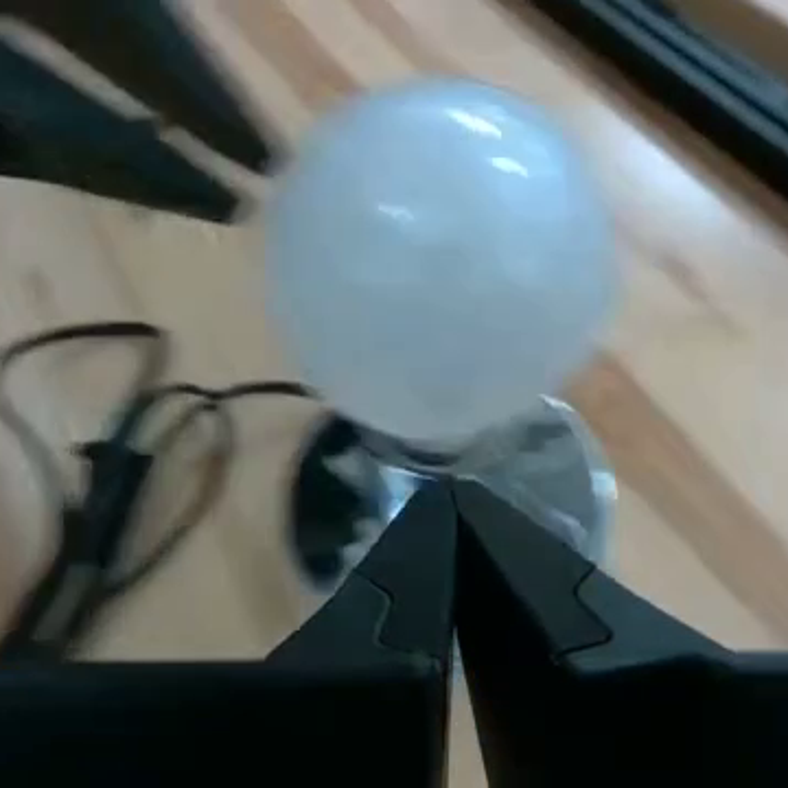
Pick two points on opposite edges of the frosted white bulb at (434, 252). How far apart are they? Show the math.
Physical size ≈ 5.7 cm
Edges: (359, 101), (515, 414)
Apparent size = sqrt((515 - 359)^2 + (414 - 101)^2) = 350 px
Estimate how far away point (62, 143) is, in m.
0.118
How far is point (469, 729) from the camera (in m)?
0.198
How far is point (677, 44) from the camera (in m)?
0.317
